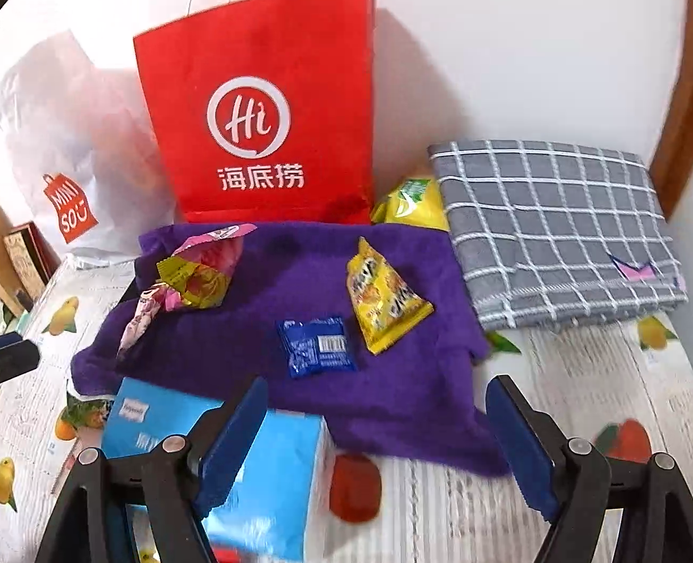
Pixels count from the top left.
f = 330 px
Prompt: What's the z-distance of the point at x=242, y=437 from the camera? Round it. Reply in plain English.
Response: 9 centimetres.

Prompt: Please identify which of the point at x=409, y=167 and the point at x=502, y=238 is nearest the camera. Reply in plain English.
Response: The point at x=502, y=238, by the look of it.

Prompt: Estimate the distance between the camera and the point at x=591, y=78. Round it. Reply in plain English.
Response: 28 centimetres or so.

Prompt: Give me the depth of the point at x=455, y=523. Round it. Reply in plain English.
Response: 17 centimetres, roughly.

Prompt: How far is the point at x=591, y=78 away from the point at x=242, y=437? Round it. Reply in plain English.
Response: ~50 centimetres

Prompt: How far off is the point at x=455, y=523 from the point at x=411, y=272? Round it. Reply in plain English.
Response: I get 23 centimetres.

